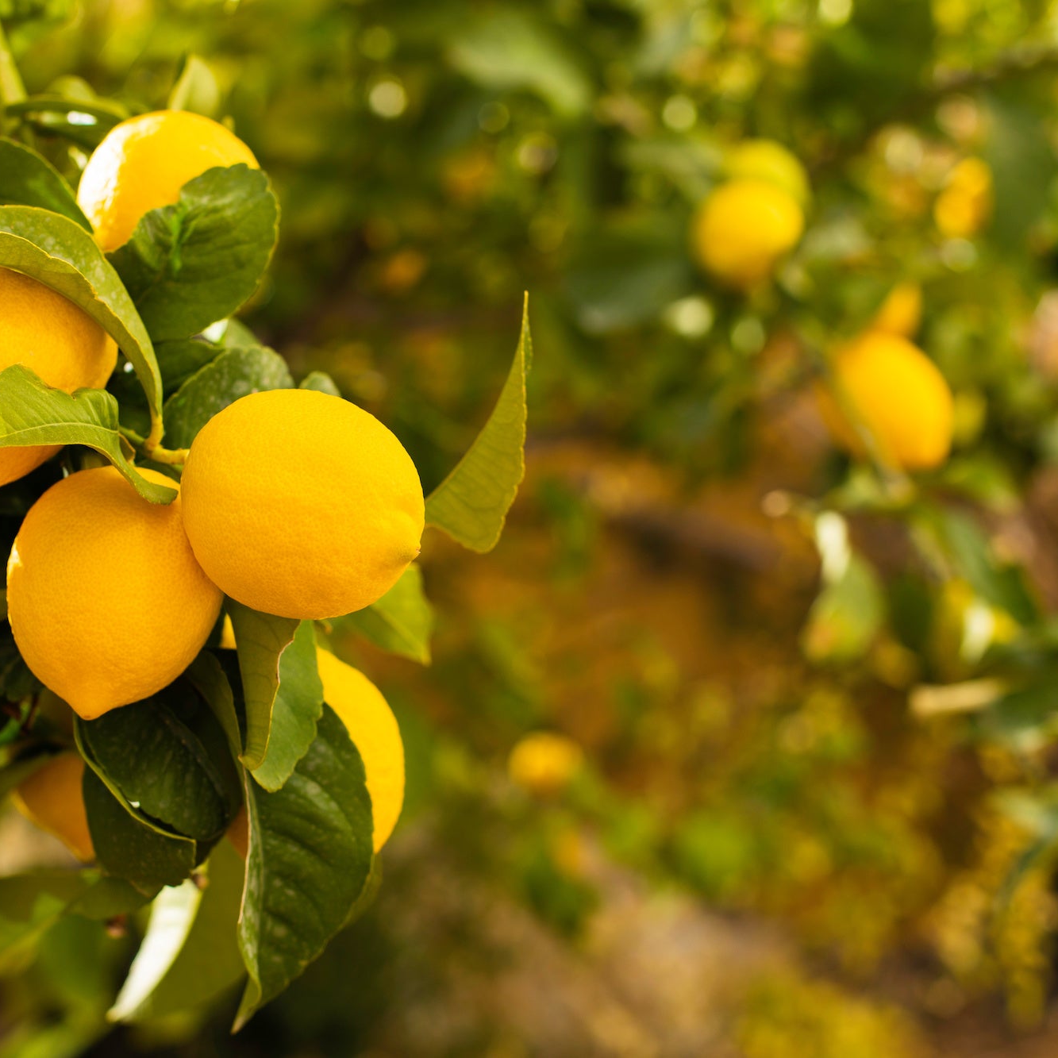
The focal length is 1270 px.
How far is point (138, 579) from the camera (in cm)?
34.1
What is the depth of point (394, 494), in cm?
33.3
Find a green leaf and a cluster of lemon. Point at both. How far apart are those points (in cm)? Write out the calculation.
Green leaf: pixel (302, 861), depth ≈ 36.3 cm
Cluster of lemon: pixel (90, 526), depth ≈ 34.2 cm
Gap across the image ≈ 11.1 cm
Depth gap = 36.3 - 34.2 = 2.1 cm
Total distance = sqrt(gap across the image^2 + depth gap^2) = sqrt(11.1^2 + 2.1^2) = 11.3 cm
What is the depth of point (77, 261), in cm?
33.0
